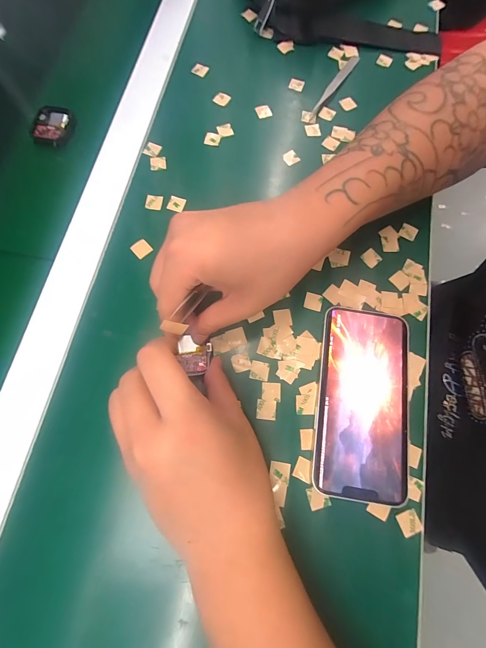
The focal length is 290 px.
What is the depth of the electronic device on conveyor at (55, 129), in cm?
29.9
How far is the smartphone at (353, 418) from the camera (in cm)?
22.9
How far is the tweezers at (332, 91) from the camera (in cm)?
32.5
